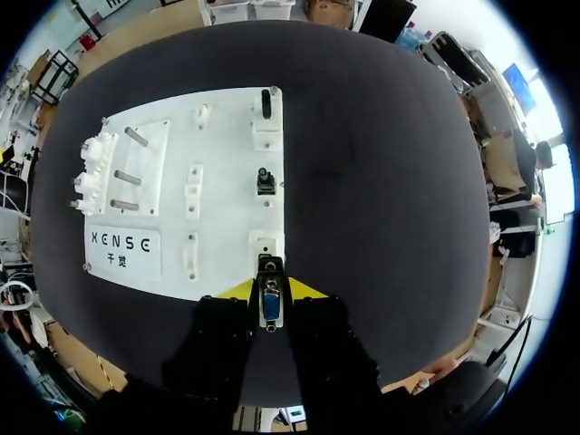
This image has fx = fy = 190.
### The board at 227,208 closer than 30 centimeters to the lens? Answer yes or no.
yes

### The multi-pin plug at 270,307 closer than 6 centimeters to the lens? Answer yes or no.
no

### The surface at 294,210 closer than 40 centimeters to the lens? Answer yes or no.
yes

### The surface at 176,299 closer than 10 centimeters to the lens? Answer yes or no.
no

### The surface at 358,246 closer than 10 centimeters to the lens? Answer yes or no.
no

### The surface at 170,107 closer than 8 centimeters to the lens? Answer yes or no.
no

